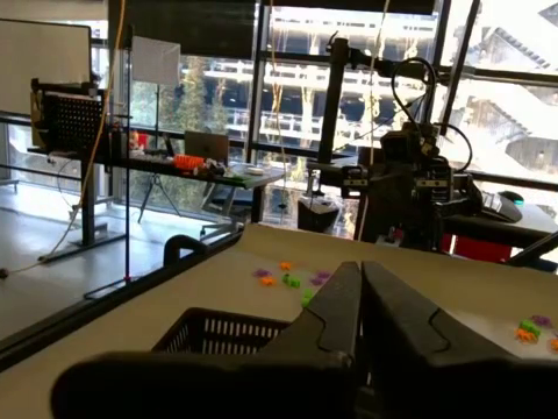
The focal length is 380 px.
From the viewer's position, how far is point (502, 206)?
114.0cm

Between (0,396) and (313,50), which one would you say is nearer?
(0,396)

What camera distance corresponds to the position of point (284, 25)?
3.08 metres

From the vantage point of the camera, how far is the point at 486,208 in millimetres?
1063

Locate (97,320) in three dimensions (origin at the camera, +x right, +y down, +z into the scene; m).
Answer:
(-0.218, 0.134, 0.470)

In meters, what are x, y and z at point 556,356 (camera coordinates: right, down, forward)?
(0.379, 0.201, 0.476)

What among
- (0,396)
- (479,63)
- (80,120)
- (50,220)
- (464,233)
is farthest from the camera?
(50,220)

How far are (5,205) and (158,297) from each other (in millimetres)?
3750

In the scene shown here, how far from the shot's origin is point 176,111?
3.37 m

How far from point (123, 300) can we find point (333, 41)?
0.95 metres

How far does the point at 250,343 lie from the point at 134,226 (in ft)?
10.17

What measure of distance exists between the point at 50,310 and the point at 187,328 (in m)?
1.96

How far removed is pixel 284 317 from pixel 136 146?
229.8cm

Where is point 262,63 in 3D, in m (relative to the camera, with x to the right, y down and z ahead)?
(-0.132, -1.201, 3.133)

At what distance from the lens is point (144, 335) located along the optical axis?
44.9 cm

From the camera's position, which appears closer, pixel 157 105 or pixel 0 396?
pixel 0 396

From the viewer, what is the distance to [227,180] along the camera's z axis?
1.98 metres

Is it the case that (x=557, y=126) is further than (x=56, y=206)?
No

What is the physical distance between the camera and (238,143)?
3292 mm

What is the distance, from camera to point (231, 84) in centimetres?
321.8

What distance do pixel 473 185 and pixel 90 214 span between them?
2655 millimetres

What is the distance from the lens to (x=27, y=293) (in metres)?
2.13

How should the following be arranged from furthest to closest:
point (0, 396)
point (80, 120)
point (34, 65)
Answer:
point (34, 65) → point (80, 120) → point (0, 396)
